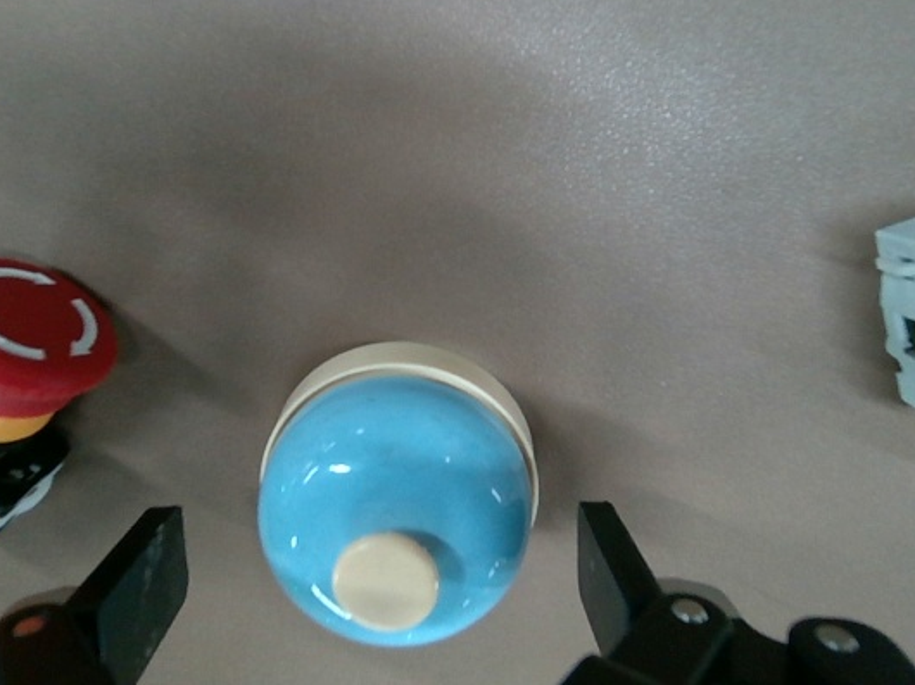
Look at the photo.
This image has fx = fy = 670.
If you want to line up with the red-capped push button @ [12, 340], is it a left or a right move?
left

